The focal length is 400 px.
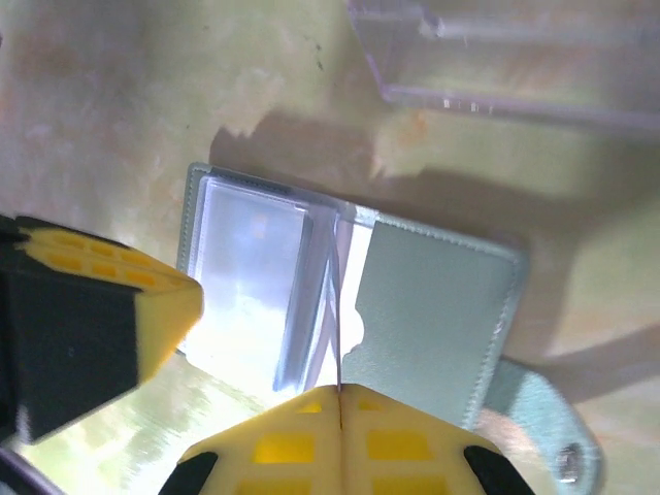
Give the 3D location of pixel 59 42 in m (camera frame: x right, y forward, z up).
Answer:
(-0.165, 0.240, 0.124)

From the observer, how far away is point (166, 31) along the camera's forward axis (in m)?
0.202

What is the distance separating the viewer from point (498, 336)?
14.5cm

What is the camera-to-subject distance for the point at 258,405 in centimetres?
20.9

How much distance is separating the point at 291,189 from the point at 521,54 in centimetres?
10.3

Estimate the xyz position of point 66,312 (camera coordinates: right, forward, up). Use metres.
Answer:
(-0.078, 0.116, -0.019)

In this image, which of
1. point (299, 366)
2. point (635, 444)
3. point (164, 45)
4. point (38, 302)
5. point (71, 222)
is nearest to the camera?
point (38, 302)

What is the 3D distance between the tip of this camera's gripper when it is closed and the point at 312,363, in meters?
0.089

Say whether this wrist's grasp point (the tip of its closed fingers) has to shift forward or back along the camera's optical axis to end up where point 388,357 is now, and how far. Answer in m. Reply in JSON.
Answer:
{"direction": "forward", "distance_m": 0.070}

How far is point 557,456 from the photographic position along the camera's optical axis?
0.148m

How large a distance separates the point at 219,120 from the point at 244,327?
0.332 ft

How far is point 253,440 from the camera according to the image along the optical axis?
0.223 ft

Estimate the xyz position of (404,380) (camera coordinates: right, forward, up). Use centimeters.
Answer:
(2.9, 16.1, -5.3)

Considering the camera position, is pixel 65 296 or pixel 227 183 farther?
pixel 227 183

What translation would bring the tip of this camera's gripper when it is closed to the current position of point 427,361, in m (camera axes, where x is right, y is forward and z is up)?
(0.035, 0.063, -0.008)

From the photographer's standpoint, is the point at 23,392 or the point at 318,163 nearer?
the point at 23,392

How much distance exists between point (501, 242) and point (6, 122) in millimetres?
327

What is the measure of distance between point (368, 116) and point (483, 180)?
2.05 inches

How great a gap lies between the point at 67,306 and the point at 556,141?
0.163m

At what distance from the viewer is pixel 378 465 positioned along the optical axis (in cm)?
6.0

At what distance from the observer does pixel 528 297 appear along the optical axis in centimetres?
14.5

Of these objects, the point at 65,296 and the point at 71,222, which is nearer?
the point at 65,296

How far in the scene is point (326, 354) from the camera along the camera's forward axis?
17.6 cm

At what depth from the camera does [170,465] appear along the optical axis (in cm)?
24.8

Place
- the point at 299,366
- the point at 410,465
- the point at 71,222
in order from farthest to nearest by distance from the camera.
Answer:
the point at 71,222 > the point at 299,366 > the point at 410,465

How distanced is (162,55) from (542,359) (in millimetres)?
225

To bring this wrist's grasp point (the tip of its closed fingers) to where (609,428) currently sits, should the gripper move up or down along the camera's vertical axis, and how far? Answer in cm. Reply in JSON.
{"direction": "down", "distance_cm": 2.7}
